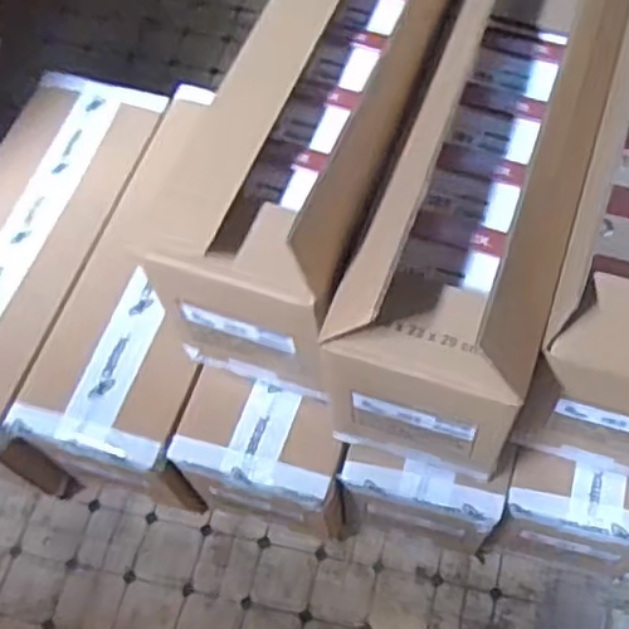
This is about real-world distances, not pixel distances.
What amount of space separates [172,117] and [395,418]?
0.72 m

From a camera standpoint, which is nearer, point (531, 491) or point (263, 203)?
point (263, 203)

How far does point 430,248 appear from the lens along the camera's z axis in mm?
902

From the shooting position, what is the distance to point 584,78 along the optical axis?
2.927 ft

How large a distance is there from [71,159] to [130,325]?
13.50 inches

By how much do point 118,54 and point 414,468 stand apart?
143.7 cm

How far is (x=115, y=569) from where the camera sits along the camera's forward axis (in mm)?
1347

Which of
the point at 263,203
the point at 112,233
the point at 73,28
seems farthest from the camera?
the point at 73,28

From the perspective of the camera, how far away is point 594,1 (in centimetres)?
91.7

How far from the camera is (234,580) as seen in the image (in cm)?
131.2

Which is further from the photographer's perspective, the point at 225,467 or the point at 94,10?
the point at 94,10

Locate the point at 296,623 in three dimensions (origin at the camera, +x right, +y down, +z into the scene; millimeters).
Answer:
(-28, 512, 1273)

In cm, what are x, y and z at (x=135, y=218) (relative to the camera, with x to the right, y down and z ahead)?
(-28.5, -15.4, 130.2)

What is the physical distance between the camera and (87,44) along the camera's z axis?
6.597ft

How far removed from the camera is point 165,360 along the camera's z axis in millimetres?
1162

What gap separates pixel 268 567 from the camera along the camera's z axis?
4.317 ft

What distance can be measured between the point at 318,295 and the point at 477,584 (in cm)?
68.9

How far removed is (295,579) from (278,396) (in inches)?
14.69

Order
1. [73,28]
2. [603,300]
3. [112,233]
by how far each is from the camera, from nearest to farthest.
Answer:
[603,300] → [112,233] → [73,28]

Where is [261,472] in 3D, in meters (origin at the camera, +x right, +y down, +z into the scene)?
(-0.072, 0.222, 1.092)

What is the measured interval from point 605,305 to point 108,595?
97.2 cm

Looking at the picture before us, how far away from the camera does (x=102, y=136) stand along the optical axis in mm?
1369

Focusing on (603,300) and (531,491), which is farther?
(531,491)
